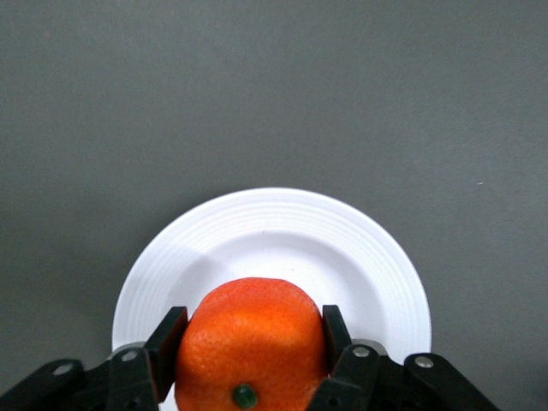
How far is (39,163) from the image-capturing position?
0.243 m

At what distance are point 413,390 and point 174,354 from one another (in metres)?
0.092

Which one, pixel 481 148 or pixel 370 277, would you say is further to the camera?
pixel 481 148

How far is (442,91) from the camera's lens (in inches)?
9.87

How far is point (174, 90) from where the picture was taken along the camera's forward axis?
242 mm

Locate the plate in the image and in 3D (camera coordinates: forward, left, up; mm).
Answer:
[342, 249], at (231, -45, -28)

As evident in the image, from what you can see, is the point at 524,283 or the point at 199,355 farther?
the point at 524,283

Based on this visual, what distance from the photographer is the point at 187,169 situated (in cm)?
24.9

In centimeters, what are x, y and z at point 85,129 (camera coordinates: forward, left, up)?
(24.1, 14.0, 5.8)

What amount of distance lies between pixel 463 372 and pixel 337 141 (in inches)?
8.72

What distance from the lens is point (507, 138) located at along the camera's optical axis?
0.257 meters

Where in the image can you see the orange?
(250, 342)

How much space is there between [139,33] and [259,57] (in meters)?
0.088

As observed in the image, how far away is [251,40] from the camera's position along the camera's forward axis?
0.788 feet

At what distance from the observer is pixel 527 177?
0.858 ft

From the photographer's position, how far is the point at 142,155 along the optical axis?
246mm

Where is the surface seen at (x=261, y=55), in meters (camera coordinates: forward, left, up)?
(0.242, 0.011, 0.113)

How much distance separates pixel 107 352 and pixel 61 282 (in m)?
0.066

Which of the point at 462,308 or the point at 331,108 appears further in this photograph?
the point at 462,308
